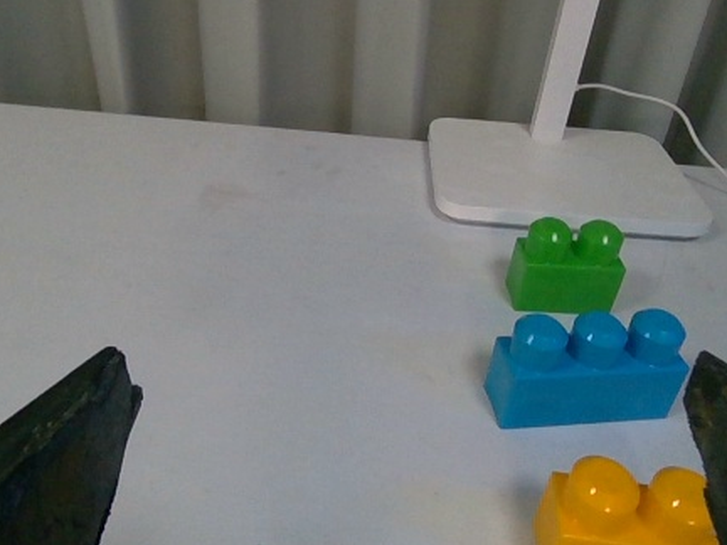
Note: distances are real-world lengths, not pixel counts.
the spot at pixel column 164, row 476 → the spot at pixel column 374, row 411 length - 11.3 centimetres
depth of the spot at pixel column 711, row 91 - 65.9 centimetres
the spot at pixel column 164, row 476 vs the spot at pixel column 456, row 226 closest - The spot at pixel column 164, row 476
the spot at pixel column 374, row 411 depth value - 36.5 centimetres
camera-to-spot at pixel column 684, row 162 distance - 67.5 centimetres
the spot at pixel column 127, row 219 depth from viewpoint - 50.4 centimetres
the spot at pixel column 61, row 116 distance from lens - 64.9 centimetres
